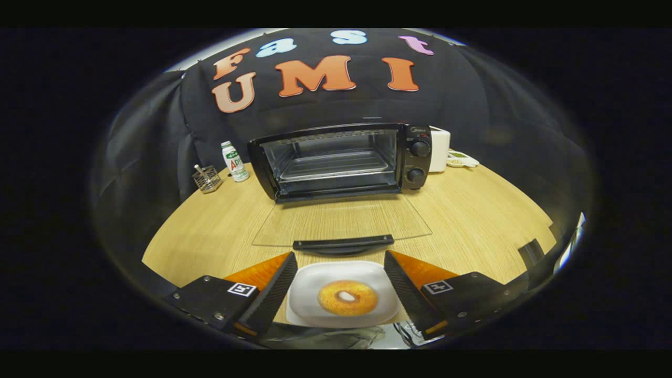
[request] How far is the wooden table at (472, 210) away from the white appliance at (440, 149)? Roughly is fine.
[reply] 22 centimetres.
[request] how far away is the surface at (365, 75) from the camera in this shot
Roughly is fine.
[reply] 71 centimetres.
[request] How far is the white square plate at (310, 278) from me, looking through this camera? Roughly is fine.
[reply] 21 centimetres.
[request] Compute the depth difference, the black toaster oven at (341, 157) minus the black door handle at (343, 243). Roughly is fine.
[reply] 23 centimetres.
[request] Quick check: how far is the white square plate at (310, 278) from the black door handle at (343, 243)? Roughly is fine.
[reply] 8 centimetres.
